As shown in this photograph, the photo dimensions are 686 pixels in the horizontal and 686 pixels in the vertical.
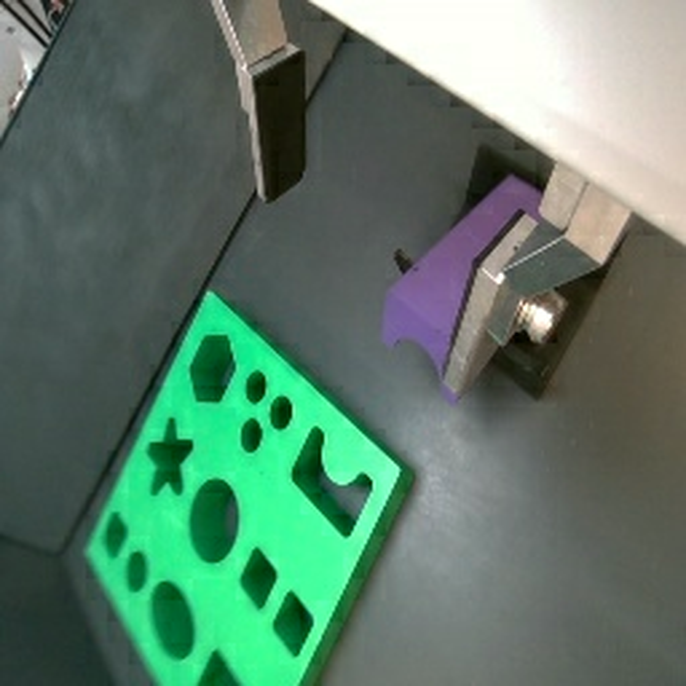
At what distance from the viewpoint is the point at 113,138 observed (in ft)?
1.372

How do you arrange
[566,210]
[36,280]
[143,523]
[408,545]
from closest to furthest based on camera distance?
[566,210] → [408,545] → [143,523] → [36,280]

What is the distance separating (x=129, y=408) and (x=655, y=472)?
19.34 inches

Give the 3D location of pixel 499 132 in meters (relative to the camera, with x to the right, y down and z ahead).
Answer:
(0.148, -0.144, 0.376)

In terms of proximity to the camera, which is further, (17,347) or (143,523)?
(17,347)

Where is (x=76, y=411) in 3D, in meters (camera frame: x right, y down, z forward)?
(-0.285, 0.054, 0.458)

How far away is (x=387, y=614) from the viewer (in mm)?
337

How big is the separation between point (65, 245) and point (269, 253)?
8.11 inches

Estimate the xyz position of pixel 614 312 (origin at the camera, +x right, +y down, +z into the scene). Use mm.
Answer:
(211, -19, 314)

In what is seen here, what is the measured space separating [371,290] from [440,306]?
15.3cm

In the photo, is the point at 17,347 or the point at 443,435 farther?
the point at 17,347

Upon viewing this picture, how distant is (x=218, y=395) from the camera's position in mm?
423

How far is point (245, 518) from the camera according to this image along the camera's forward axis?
0.347 meters

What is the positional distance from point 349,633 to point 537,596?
14.8 cm

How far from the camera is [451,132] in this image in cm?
39.5

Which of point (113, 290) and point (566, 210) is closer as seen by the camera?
point (566, 210)

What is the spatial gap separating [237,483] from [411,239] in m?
0.226

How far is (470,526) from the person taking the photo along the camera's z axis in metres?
0.326

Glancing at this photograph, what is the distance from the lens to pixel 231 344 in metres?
0.385

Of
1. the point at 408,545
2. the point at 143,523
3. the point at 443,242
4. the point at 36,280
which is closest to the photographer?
the point at 443,242

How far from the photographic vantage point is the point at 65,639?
16.74 inches

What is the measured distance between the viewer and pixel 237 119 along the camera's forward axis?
445 millimetres

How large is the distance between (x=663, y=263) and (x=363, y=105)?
0.289 m
